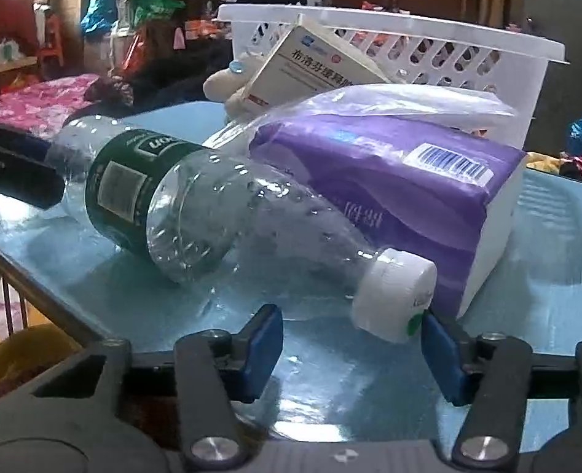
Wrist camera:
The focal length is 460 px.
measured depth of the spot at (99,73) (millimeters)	3009
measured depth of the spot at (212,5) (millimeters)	3025
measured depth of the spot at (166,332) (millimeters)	189
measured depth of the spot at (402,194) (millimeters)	183
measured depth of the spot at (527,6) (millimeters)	2115
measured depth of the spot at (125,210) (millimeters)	196
